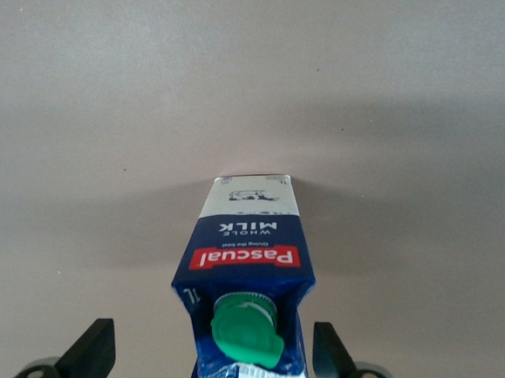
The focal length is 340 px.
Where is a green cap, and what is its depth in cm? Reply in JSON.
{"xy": [245, 317], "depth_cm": 15.5}
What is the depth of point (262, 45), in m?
0.29
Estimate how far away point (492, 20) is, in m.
0.28
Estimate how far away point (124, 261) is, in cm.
38.3
